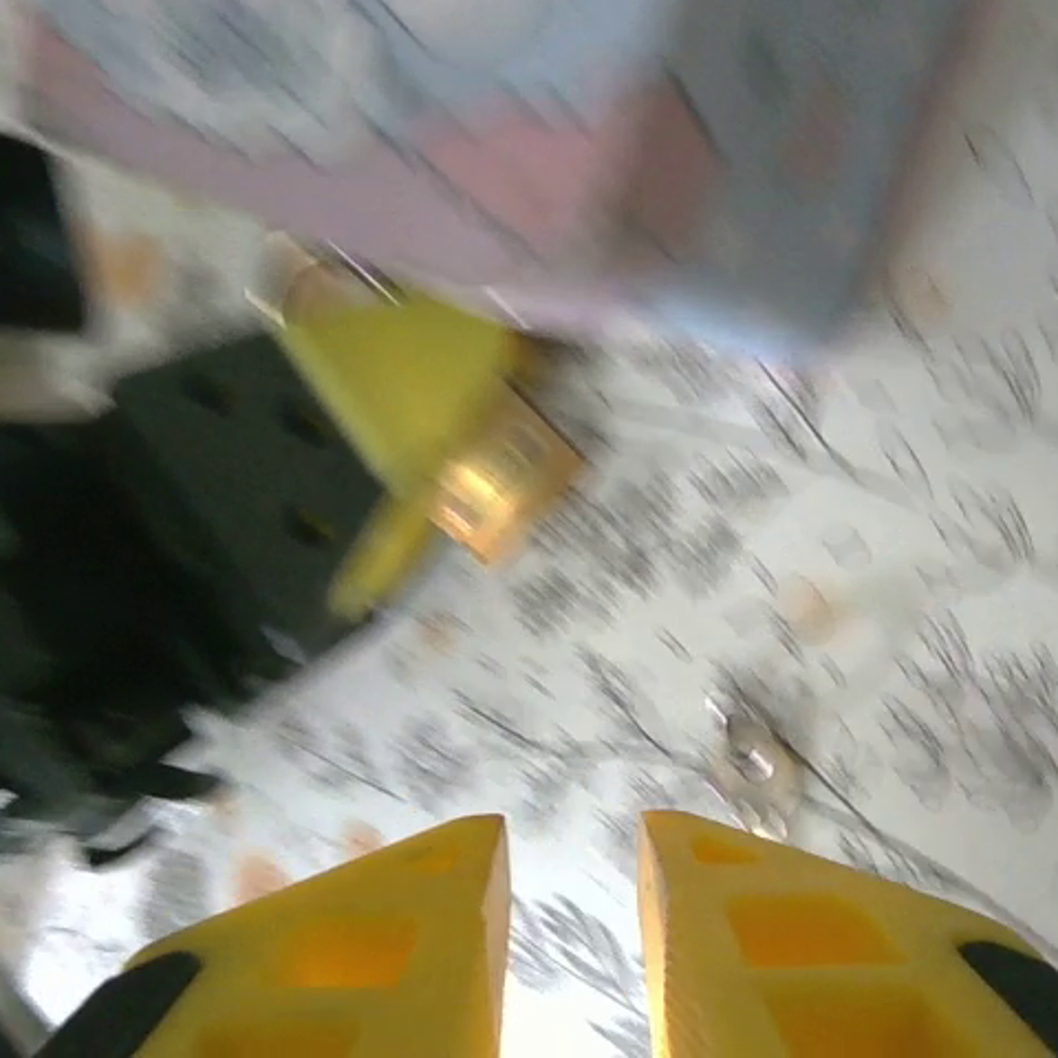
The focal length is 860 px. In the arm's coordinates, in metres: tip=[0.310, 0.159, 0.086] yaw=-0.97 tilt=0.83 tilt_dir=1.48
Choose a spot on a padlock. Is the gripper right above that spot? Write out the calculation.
Padlock: at (497, 492)
Spot straight below the gripper: (840, 746)
Gap right in the image ≈ -0.055 m
Gap up in the image ≈ 0.046 m
Image right, in the arm's axes = (cos(yaw), sin(yaw)) = (cos(-0.97), sin(-0.97)) = (0.565, -0.825)
Image up, in the arm's axes = (-sin(yaw), cos(yaw)) = (0.825, 0.565)
Move = gap right × image right + gap up × image up = -0.055 × (0.565, -0.825) + 0.046 × (0.825, 0.565) = (0.007, 0.071) m
New position = tip + move = (0.310, 0.159) + (0.007, 0.071) = (0.317, 0.230) m
Distance to move = √(0.007² + 0.071²) = 0.071 m
Lined up (within 0.02 m)? 0.071 ≥ 0.02, so no
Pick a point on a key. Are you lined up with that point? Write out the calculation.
Key: at (757, 757)
Spot straight below the gripper: (840, 746)
Gap right in the image ≈ -0.016 m
Gap up in the image ≈ -0.004 m
Image right, in the arm's axes = (cos(yaw), sin(yaw)) = (cos(-0.97), sin(-0.97)) = (0.565, -0.825)
Image up, in the arm's axes = (-sin(yaw), cos(yaw)) = (0.825, 0.565)
Move = gap right × image right + gap up × image up = -0.016 × (0.565, -0.825) + (-0.004) × (0.825, 0.565) = (-0.012, 0.011) m
New position = tip + move = (0.310, 0.159) + (-0.012, 0.011) = (0.298, 0.170) m
Distance to move = √((-0.012)² + 0.011²) = 0.016 m
Lined up (within 0.02 m)? 0.016 < 0.02, so yes
